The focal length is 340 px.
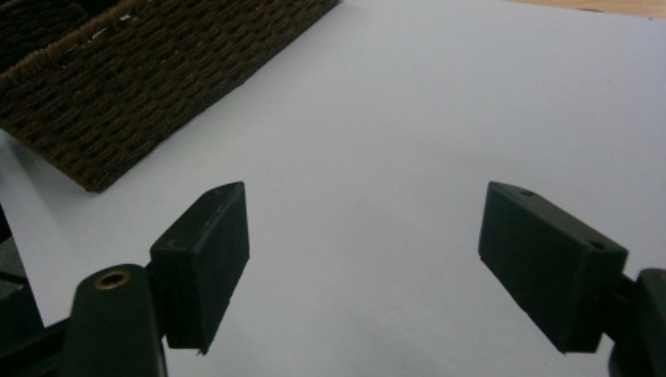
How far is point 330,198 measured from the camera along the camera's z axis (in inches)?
10.26

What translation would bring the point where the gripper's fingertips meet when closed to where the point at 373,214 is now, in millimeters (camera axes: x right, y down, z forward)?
(20, 12, 131)

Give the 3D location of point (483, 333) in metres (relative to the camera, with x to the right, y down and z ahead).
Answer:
(0.081, 0.078, 0.182)

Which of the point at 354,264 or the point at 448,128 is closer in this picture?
the point at 354,264

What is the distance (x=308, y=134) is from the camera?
308 millimetres

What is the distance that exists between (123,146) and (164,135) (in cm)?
3.9

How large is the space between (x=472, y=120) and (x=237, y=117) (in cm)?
22.3

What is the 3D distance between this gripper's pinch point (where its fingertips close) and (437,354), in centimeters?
11.8

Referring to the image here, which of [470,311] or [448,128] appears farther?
[448,128]

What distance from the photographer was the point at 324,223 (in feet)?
0.816

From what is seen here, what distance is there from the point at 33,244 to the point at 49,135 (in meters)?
0.106

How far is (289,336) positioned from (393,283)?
0.233 ft

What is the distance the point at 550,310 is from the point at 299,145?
0.820ft

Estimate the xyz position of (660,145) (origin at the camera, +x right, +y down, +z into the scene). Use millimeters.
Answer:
(213, -28, 220)

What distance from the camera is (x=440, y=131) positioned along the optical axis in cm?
27.2

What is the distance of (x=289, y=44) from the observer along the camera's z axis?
1.338ft

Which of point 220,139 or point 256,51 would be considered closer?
point 220,139

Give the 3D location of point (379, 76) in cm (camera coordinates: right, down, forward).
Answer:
(4.6, -10.9, 33.1)

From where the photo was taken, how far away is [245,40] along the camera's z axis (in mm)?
366

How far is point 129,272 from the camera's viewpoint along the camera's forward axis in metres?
0.067

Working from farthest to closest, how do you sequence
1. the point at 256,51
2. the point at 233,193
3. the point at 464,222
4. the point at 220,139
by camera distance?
the point at 256,51 > the point at 220,139 > the point at 464,222 > the point at 233,193

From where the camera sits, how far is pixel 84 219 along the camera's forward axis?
0.315m

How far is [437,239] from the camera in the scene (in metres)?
0.220

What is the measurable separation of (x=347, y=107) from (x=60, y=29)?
0.423 m

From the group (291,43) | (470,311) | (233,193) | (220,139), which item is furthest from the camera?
(291,43)

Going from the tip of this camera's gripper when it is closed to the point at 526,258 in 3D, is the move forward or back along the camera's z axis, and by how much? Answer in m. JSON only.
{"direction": "back", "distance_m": 0.032}

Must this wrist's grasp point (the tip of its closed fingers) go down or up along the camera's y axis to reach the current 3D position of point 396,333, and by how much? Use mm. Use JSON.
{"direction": "down", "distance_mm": 76}
